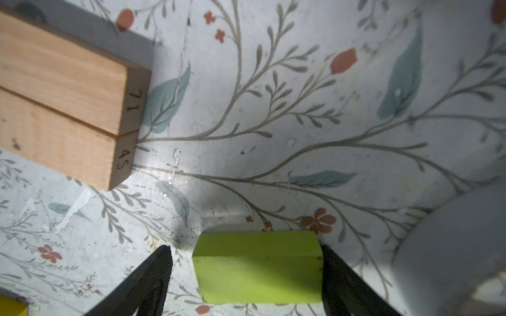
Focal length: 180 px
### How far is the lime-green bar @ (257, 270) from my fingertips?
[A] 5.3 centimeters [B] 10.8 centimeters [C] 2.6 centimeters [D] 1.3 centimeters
[D] 1.3 centimeters

